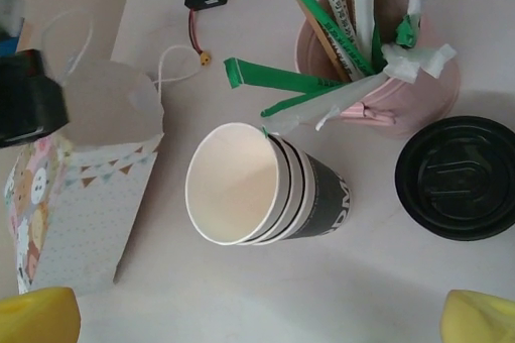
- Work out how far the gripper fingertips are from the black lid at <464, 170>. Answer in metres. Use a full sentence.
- The straight-line distance between the gripper tips and the black lid at <464, 170> is 0.258 metres.
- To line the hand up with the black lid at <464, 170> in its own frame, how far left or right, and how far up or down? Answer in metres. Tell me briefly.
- Move the gripper 0.154 metres right and 0.064 metres down.
